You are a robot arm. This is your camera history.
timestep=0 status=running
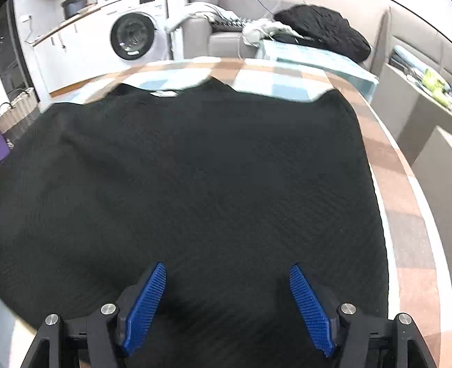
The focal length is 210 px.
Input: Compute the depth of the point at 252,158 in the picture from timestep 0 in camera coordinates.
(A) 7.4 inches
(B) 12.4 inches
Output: A
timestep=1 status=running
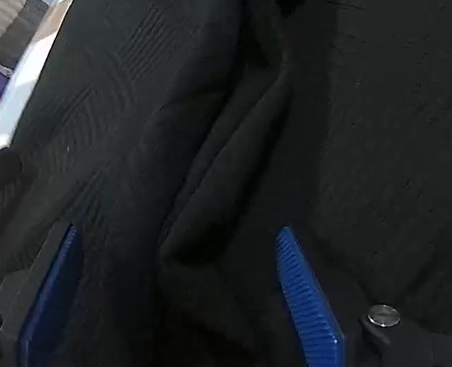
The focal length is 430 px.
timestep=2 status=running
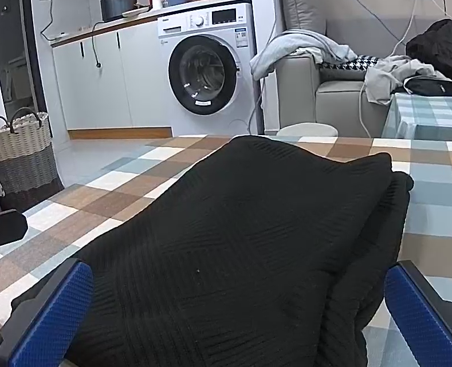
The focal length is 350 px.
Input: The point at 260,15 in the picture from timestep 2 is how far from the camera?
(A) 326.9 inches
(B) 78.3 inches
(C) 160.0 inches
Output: B
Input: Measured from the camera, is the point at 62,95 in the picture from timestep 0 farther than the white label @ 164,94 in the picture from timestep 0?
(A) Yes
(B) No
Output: A
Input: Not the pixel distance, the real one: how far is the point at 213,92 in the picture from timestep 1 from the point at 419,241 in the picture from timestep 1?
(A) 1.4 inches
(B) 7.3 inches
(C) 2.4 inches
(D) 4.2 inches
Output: D
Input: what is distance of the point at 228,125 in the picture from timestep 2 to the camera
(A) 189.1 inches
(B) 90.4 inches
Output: B
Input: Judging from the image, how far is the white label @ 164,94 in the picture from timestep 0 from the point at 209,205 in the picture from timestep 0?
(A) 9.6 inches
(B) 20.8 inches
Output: A
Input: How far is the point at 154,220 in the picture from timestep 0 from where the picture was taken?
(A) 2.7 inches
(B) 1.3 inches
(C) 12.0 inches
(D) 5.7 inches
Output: D
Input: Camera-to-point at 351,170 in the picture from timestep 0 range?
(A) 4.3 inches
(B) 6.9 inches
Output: B
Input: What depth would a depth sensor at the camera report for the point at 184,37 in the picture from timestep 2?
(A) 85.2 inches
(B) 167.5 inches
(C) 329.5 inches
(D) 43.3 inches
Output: A
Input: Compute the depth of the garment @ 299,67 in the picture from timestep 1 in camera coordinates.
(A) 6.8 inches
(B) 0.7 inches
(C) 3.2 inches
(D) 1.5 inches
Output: A
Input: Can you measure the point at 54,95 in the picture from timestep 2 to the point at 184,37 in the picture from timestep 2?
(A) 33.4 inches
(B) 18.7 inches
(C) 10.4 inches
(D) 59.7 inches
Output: D
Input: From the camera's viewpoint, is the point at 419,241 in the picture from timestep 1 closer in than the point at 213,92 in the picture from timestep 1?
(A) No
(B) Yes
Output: B
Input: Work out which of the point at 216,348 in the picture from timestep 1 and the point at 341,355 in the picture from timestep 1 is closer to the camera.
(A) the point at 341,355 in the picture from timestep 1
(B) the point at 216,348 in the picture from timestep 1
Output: A
